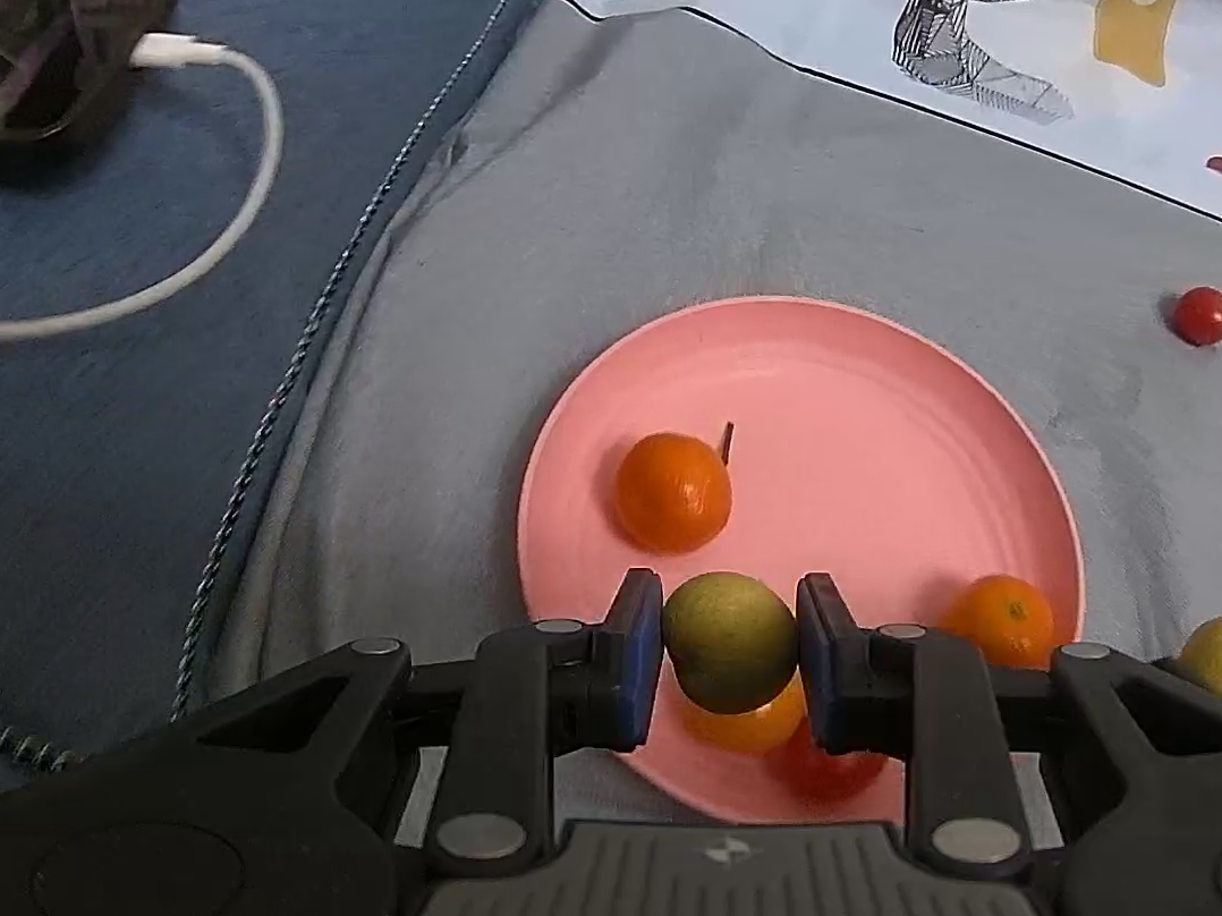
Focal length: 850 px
In the picture, does the path from the small orange @ (671, 497) to the red tomato @ (815, 778) go down or up?
down
The small orange @ (671, 497) is the target. Which way does the pink plate @ (879, 466) have to move in the image to reach it, right or left?
left
With the gripper camera fixed, should the red tomato @ (815, 778) be shifted right or left to centre it horizontally?
left
Image-space vertical direction needed to move the pink plate @ (879, 466) onto the red tomato @ (815, 778): up or down?
down
Is the measured width of the small orange @ (671, 497) above 2 cm? Write 1 for yes and 0 for no.
1
